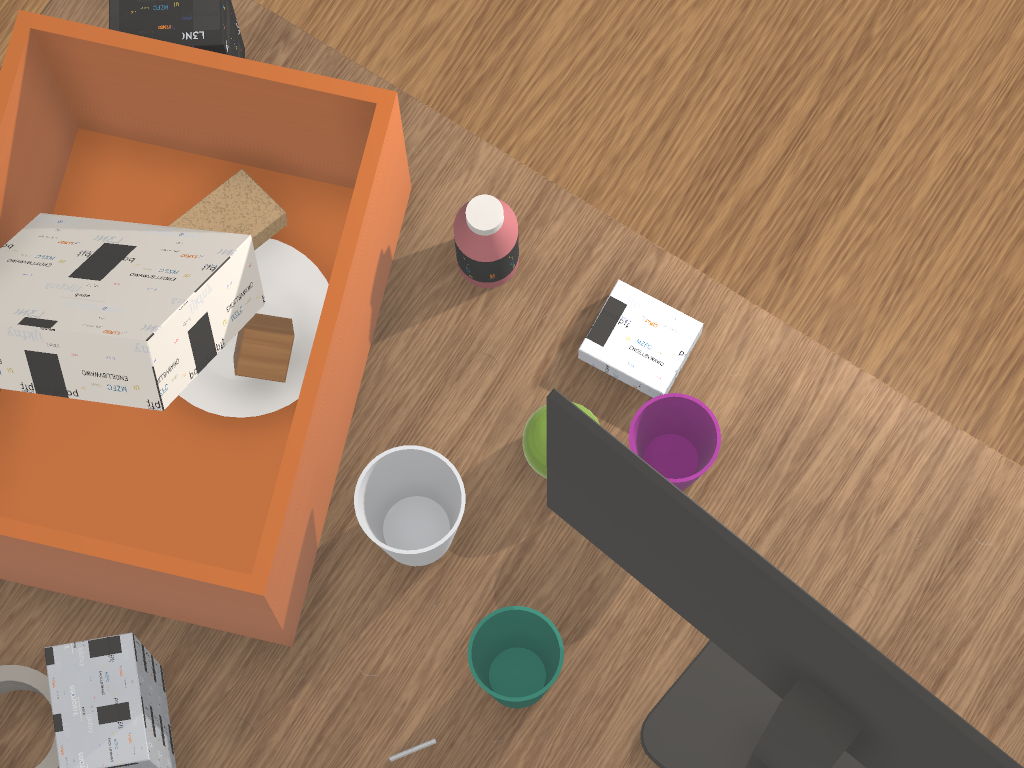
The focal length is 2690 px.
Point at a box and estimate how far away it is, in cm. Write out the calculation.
Location: (640, 340)
Endpoints: (597, 318), (683, 363)
Size in the image = √((683 - 597)² + (363 - 318)²) = 97 px
True size ≈ 7.9 cm
Depth = focal length × true size / size in the image = 2690 × 7.9 / 97 = 219.1 cm
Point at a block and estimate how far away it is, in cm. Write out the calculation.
Location: (264, 348)
Endpoints: (258, 378), (269, 315)
Size in the image = √((269 - 258)² + (378 - 315)²) = 64 px
True size ≈ 5.2 cm
Depth = focal length × true size / size in the image = 2690 × 5.2 / 64 = 218.6 cm
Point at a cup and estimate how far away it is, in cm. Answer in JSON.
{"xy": [515, 655], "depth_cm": 215.1}
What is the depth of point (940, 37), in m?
3.303
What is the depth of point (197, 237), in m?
2.048
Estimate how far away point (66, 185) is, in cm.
226.2
